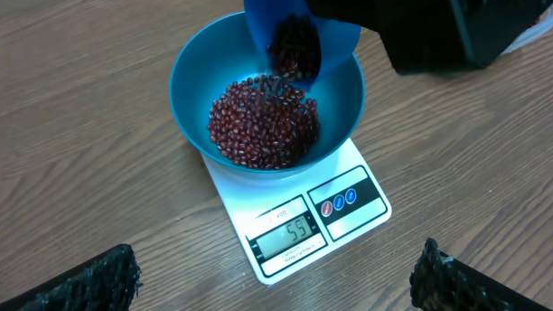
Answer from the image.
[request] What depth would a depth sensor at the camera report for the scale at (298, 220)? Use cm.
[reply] 28.7cm
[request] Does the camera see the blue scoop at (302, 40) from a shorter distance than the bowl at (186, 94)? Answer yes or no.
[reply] yes
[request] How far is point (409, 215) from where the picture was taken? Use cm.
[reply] 31.0cm
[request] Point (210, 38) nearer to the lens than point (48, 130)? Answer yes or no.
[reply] yes
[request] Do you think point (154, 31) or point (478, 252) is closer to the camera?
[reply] point (478, 252)
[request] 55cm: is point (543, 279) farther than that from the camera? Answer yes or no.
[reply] no
